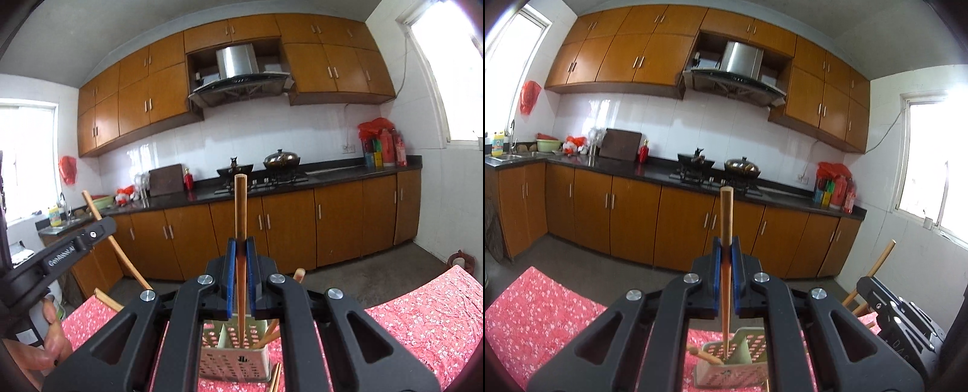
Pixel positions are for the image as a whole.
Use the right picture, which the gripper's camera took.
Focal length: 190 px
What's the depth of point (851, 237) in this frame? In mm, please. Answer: 1556 mm
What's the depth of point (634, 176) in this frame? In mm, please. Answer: 1155 mm
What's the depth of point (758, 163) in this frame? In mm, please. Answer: 1831 mm
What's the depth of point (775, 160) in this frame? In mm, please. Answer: 1850 mm
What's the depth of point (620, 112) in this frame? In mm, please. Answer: 1518 mm
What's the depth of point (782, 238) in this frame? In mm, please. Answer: 1425 mm
